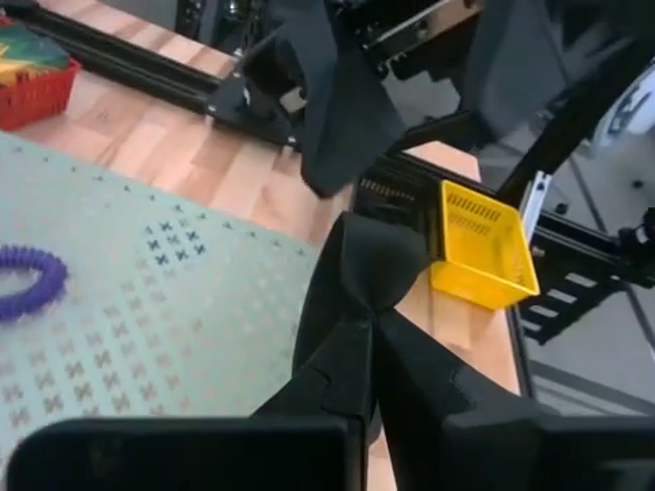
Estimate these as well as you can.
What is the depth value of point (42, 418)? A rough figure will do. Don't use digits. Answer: Seventeen centimetres.
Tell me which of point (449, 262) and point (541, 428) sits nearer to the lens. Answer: Point (541, 428).
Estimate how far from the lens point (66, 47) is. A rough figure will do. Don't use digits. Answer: Fifty-six centimetres.
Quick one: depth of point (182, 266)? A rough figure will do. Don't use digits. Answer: Twenty-four centimetres.
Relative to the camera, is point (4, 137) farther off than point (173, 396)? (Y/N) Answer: Y.
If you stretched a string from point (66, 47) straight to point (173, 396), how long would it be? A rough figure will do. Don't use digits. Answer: Fifty-five centimetres.
